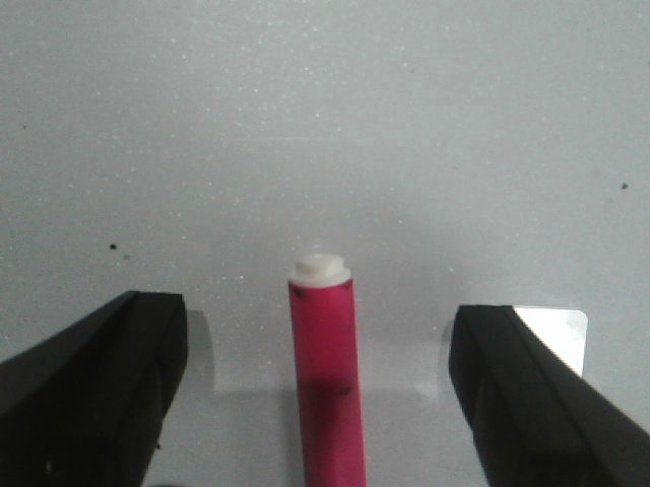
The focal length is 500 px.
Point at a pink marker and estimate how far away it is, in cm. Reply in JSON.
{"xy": [321, 291], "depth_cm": 11.7}
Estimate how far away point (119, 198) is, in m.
0.129
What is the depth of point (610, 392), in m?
0.135
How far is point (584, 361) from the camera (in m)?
0.134
